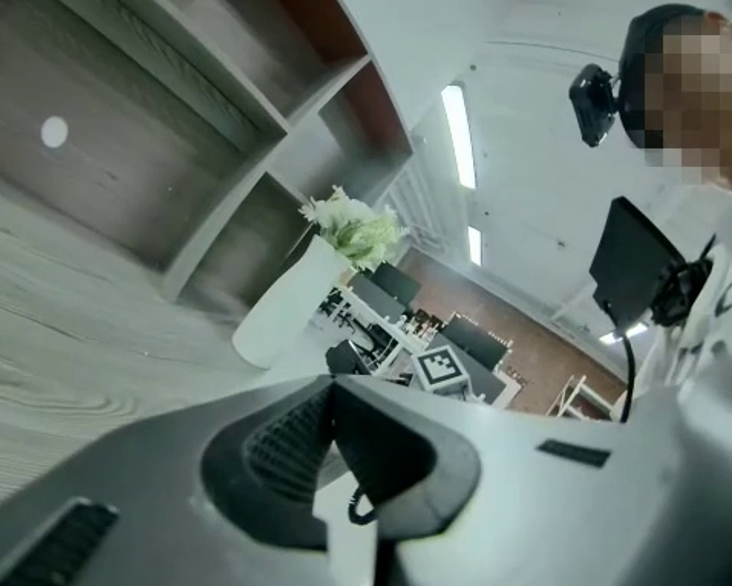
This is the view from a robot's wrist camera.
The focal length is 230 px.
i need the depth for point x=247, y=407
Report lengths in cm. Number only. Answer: 7.5
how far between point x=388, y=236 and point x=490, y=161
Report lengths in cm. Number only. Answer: 261.9
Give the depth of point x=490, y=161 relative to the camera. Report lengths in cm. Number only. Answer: 217.5
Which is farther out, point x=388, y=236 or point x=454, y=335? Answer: point x=454, y=335
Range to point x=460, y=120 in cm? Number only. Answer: 146.9
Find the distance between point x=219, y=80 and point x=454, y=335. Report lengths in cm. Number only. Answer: 241.6
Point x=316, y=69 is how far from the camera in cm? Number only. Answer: 32.8
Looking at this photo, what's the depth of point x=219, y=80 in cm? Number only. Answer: 20.6
